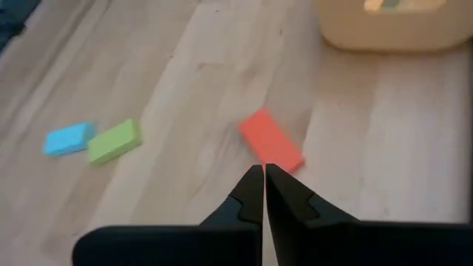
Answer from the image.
Given the orange block at pixel x=270, y=143 and the light blue block at pixel x=66, y=140, the farther one from the lens is the light blue block.
Measured end to end, the orange block at pixel x=270, y=143 is approximately 2.4 in.
To grasp the orange block at pixel x=270, y=143, the gripper must open about 1.1 in.
Along its longest axis, the light blue block at pixel x=66, y=140 measures 2.5 in.
